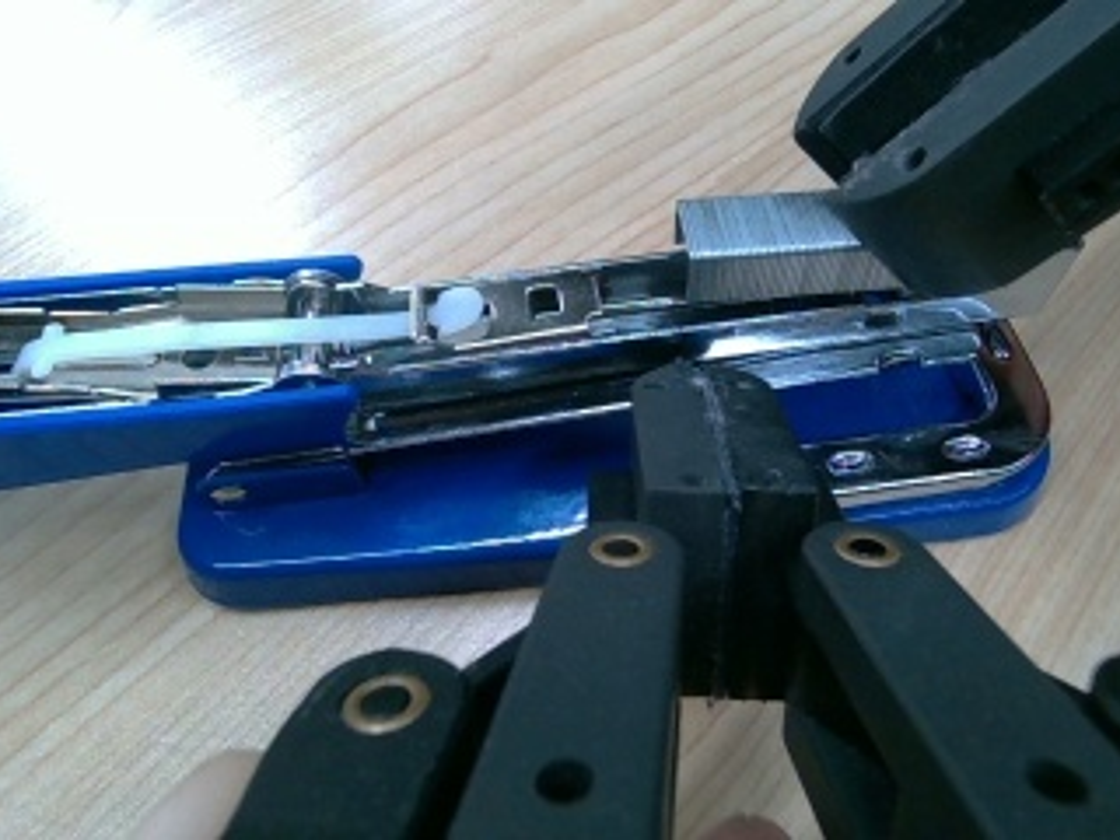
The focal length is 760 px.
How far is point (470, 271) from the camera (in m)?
0.151
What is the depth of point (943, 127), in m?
0.080
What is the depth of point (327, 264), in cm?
10.6
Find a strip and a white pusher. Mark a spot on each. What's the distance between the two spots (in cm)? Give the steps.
Strip: pixel (761, 253), depth ≈ 9.7 cm
White pusher: pixel (229, 330), depth ≈ 9.9 cm
Gap in the image plane ≈ 7.0 cm
Depth gap = 9.9 - 9.7 = 0.2 cm
Distance = sqrt(gap in the image plane^2 + depth gap^2) = sqrt(7.0^2 + 0.2^2) = 7.0 cm
